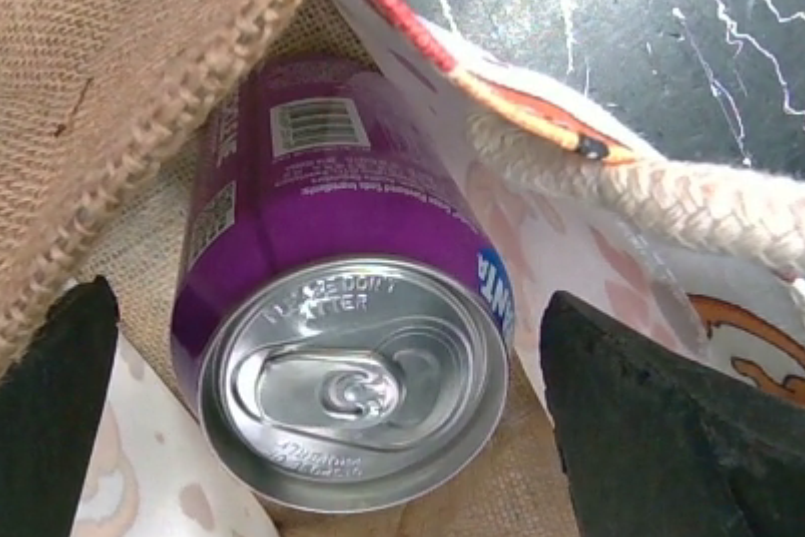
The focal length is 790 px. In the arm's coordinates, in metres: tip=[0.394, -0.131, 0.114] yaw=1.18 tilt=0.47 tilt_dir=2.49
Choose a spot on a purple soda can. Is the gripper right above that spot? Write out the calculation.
Purple soda can: at (343, 311)
Where the gripper would land: (322, 305)
Offset right in the picture ≈ 0.001 m
Offset up in the picture ≈ 0.011 m
Picture right, in the arm's axes = (cos(yaw), sin(yaw)) = (cos(1.18), sin(1.18)) = (0.381, 0.925)
Picture up, in the arm's axes = (-sin(yaw), cos(yaw)) = (-0.925, 0.381)
Move = offset right · picture right + offset up · picture up = 0.001 · (0.381, 0.925) + 0.011 · (-0.925, 0.381) = (-0.010, 0.005) m
Target = tip + move = (0.394, -0.131) + (-0.010, 0.005) = (0.384, -0.126) m
Distance to move = √((-0.010)² + 0.005²) = 0.011 m
Lined up (within 0.02 m)? 0.011 < 0.02, so yes
